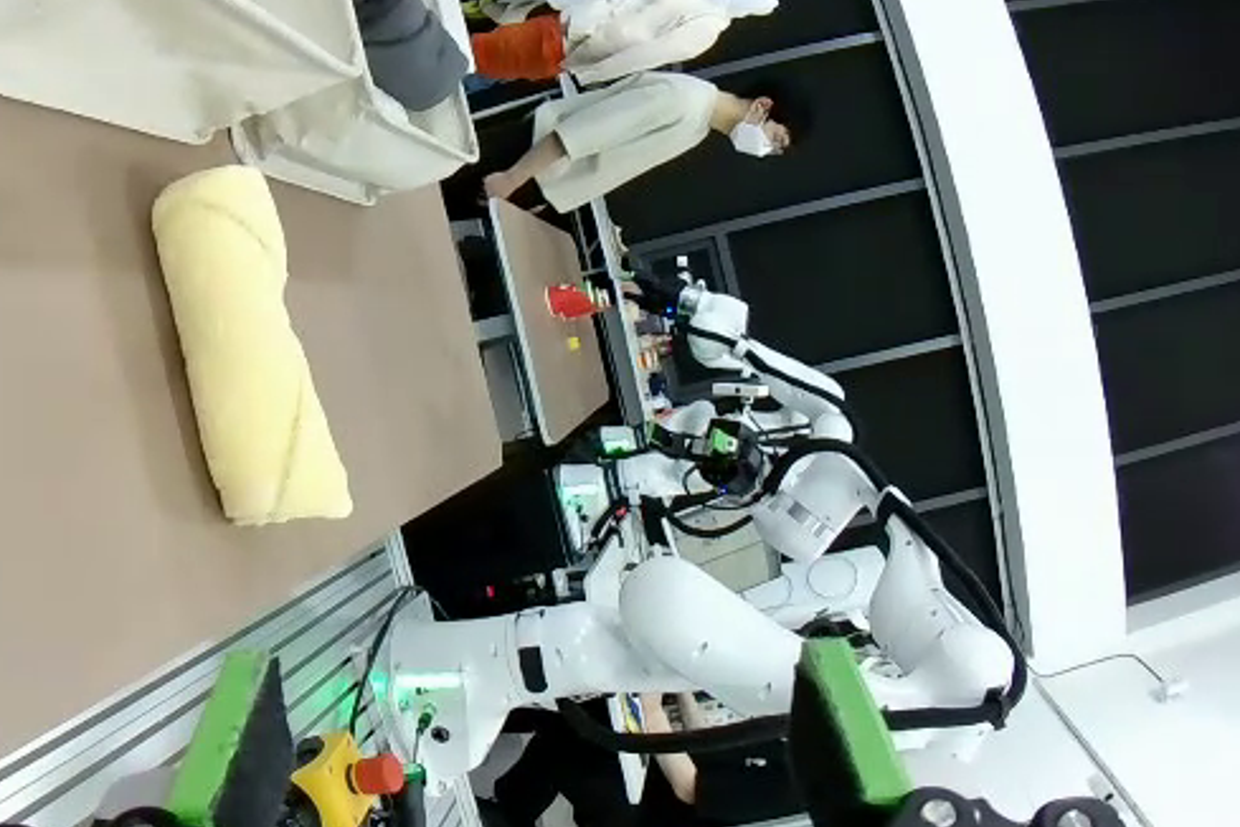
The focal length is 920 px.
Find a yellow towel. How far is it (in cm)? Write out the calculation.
Position in the image: (221, 252)
Edge pixels: (199, 173), (289, 519)
Size in the image = √((289 - 199)² + (519 - 173)²) = 358 px
True size ≈ 20.9 cm
Distance = focal length × true size / size in the image = 920 × 20.9 / 358 = 53.7 cm
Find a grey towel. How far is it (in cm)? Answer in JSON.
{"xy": [414, 57], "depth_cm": 74.7}
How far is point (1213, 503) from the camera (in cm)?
396.5
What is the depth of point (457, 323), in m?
1.14
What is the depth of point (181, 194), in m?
0.50
